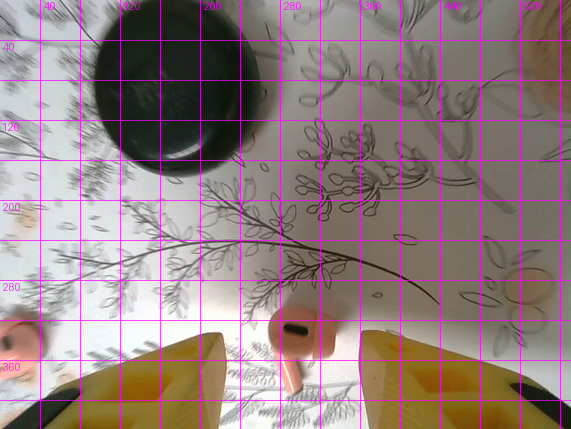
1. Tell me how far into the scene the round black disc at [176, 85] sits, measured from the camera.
9.0 centimeters
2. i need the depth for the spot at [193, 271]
12.3 centimeters
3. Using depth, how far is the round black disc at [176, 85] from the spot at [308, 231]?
5.6 centimeters
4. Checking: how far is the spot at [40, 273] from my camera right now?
14.1 centimeters
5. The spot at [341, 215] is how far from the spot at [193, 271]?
5.6 centimeters
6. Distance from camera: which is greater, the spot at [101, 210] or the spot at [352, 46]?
The spot at [101, 210]
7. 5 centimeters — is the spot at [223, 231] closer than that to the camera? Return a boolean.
False
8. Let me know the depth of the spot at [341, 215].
10.7 centimeters
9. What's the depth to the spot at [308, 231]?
11.0 centimeters
